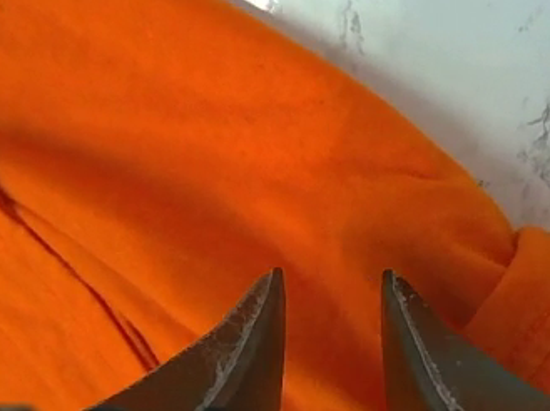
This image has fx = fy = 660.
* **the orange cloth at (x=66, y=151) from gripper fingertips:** 4 inches
